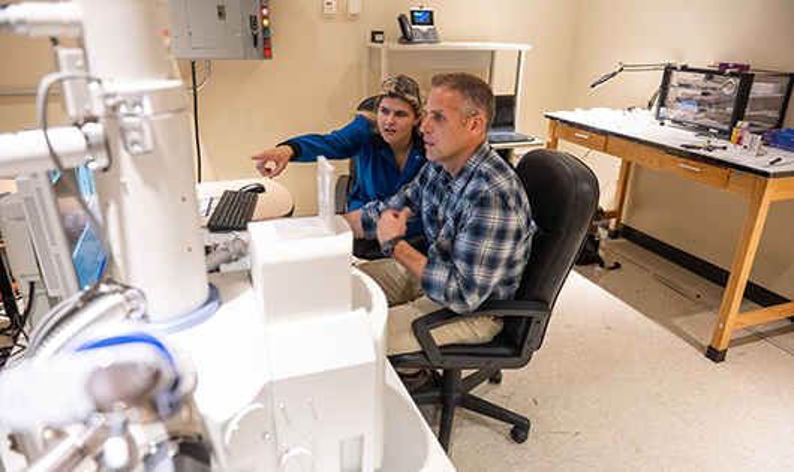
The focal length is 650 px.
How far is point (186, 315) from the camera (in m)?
1.61
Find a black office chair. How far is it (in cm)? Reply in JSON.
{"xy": [531, 303], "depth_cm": 247.9}
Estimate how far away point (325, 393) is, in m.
1.56
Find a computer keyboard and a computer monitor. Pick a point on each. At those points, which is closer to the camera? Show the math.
Computer keyboard: pixel (232, 212), depth ≈ 278.6 cm
Computer monitor: pixel (63, 228), depth ≈ 174.2 cm
Depths: 174.2 < 278.6
Closer: computer monitor
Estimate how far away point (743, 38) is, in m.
4.12
